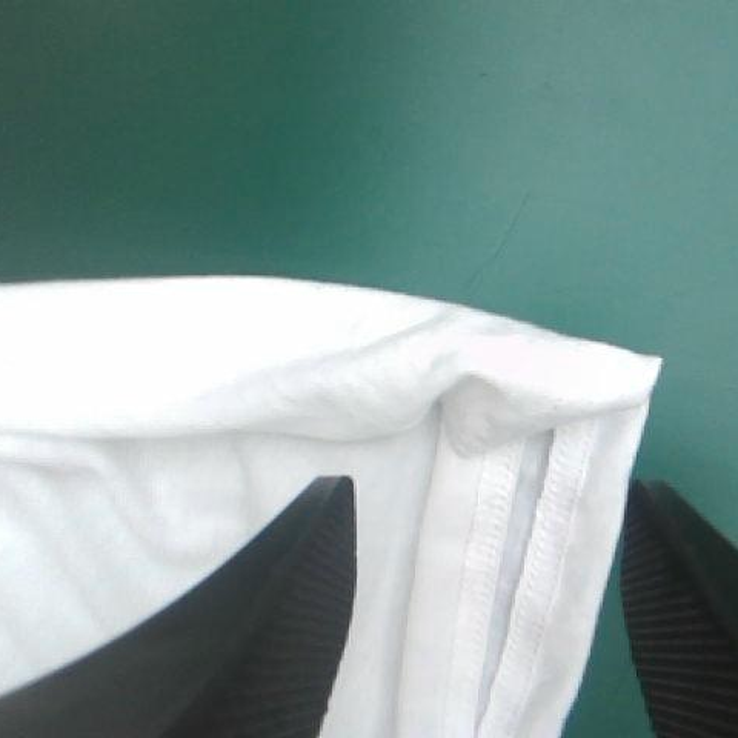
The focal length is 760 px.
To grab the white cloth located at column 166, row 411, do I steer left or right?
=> left
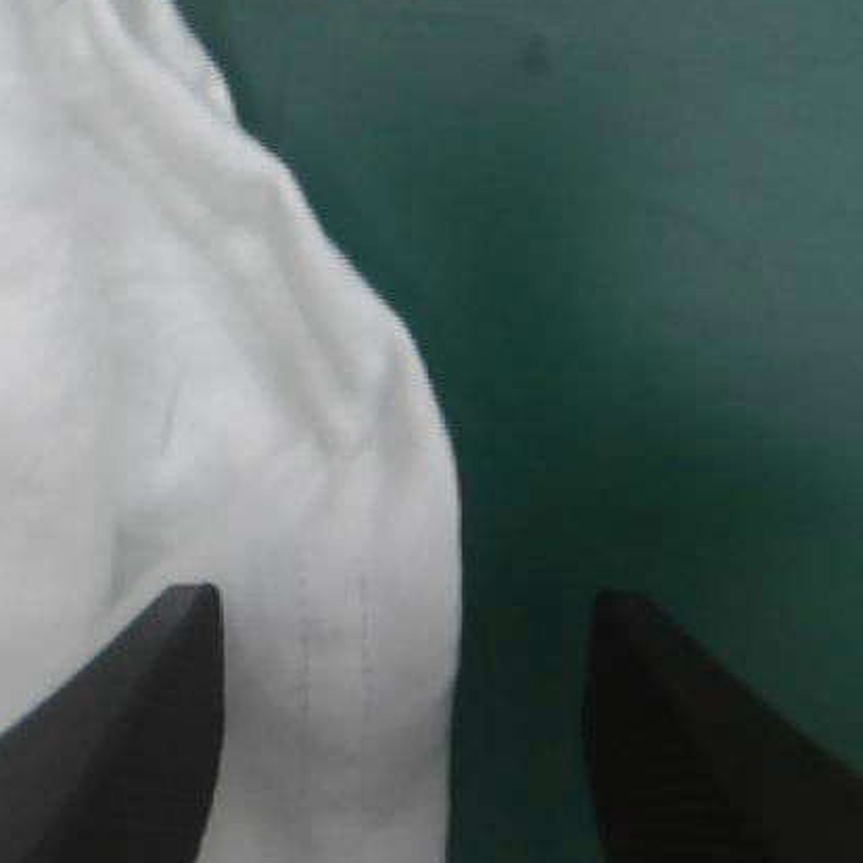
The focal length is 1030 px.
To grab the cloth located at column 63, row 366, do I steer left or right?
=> left
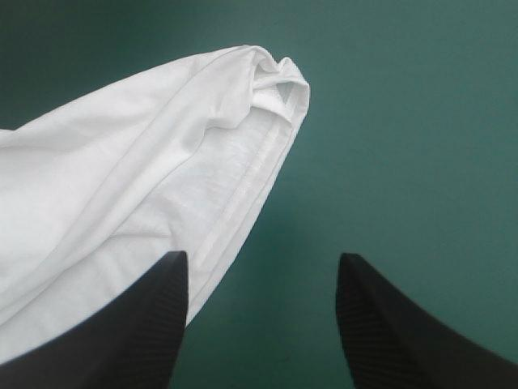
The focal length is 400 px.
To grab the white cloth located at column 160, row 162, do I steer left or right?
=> left
